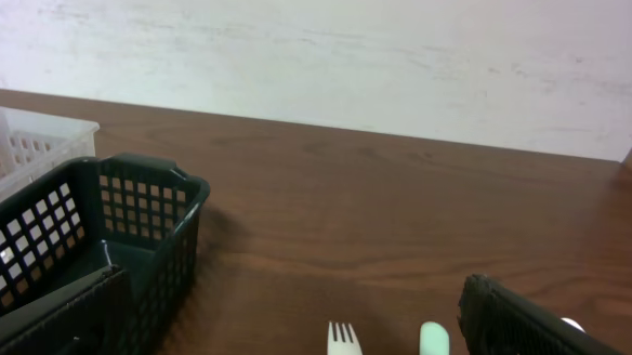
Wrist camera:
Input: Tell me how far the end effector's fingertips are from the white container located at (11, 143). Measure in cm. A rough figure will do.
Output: About 39 centimetres
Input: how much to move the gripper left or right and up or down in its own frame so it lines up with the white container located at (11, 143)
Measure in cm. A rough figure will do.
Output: 29 centimetres left / 5 centimetres down
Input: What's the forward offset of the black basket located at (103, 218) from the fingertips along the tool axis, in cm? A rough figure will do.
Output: About 20 centimetres
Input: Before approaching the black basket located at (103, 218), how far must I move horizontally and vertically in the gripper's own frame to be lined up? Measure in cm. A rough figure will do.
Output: 18 centimetres left / 10 centimetres down
